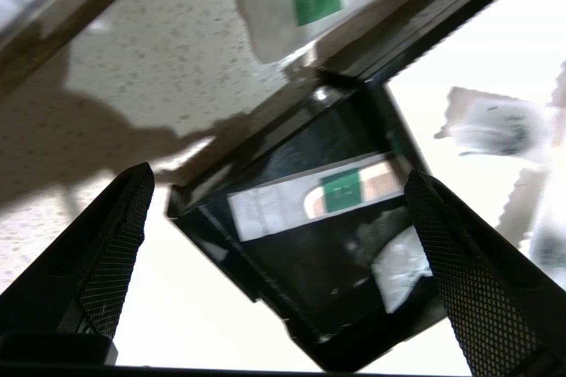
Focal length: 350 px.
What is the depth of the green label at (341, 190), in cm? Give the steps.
True span ≈ 2.7 cm
Edge pixels: (324, 195), (360, 185)
Span in pixels = √((360 − 324)² + (195 − 185)²) = 37 px
Distance = focal length × true span / span in pixels = 350 × 2.7 / 37 = 25.5 cm
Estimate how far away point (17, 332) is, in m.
0.064
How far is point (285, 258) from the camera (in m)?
0.266
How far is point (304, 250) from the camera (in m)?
0.266
